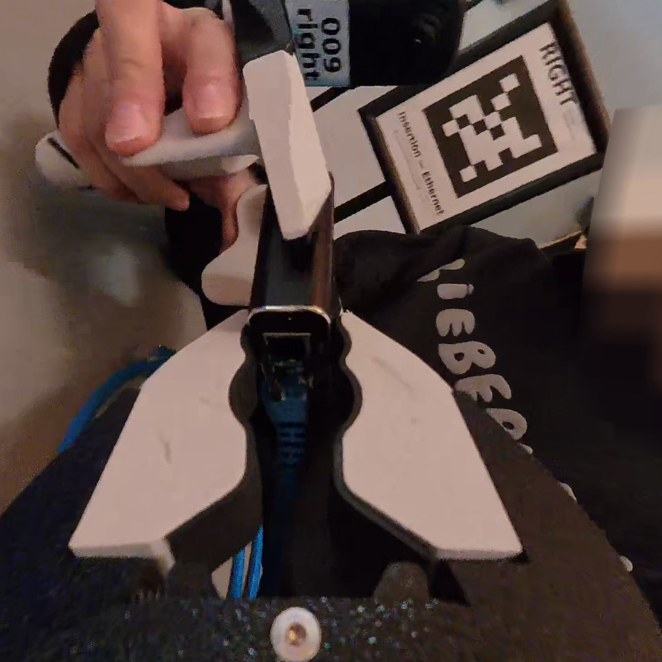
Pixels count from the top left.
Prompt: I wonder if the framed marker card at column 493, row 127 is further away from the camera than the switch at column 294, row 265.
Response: Yes.

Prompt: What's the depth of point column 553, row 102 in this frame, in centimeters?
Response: 65.2 cm.

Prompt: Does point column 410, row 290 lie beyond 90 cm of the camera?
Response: No.

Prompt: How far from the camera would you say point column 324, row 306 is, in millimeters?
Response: 104 mm.

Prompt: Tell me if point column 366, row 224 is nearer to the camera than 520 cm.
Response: Yes.

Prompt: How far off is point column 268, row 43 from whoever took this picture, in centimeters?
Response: 12.2 cm.

